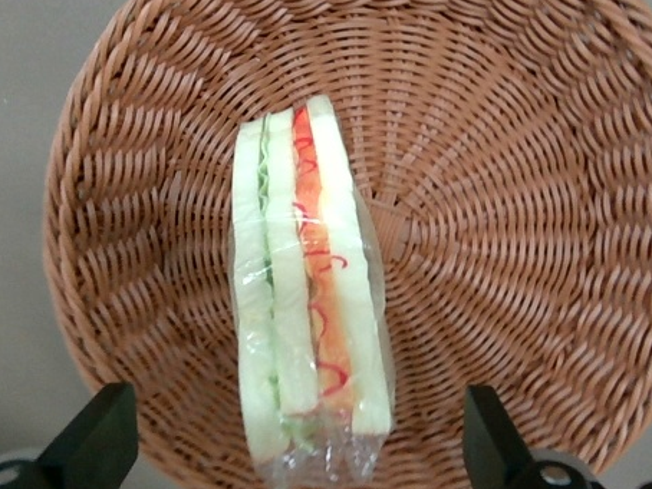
**Question:** Of the sandwich at pixel (309, 297) and the basket at pixel (514, 124), which sits deeper in the scene?
**Answer:** The basket

**Question:** How far away does the spot at (481, 237) sit from the point where this was shot? A rough figure will do.
**Answer:** 0.28 m

**Question:** Which is closer to the camera if you compare the spot at (150, 20) and the spot at (404, 82)?
**Answer:** The spot at (150, 20)

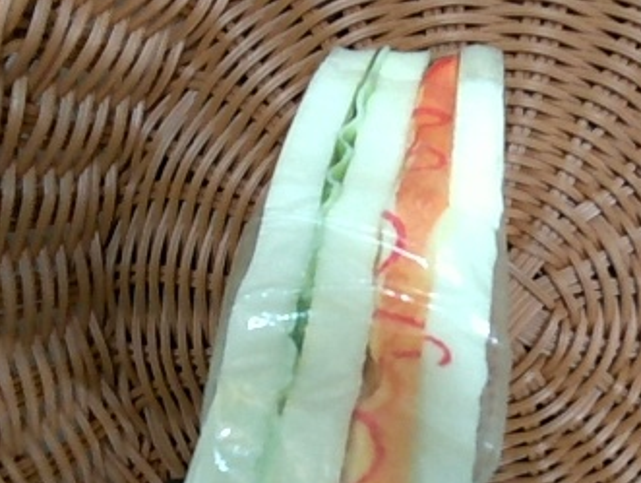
**Question:** Of the spot at (469, 70) and the sandwich at pixel (370, 352), which sits deeper in the scene?
**Answer:** The spot at (469, 70)

**Question:** How far away does the spot at (583, 464) sit from the point where this was shot? A rough figure will do.
**Answer:** 0.22 m

**Question:** Which is closer to the camera if you compare the spot at (568, 445) and the spot at (347, 96)?
**Answer:** The spot at (347, 96)

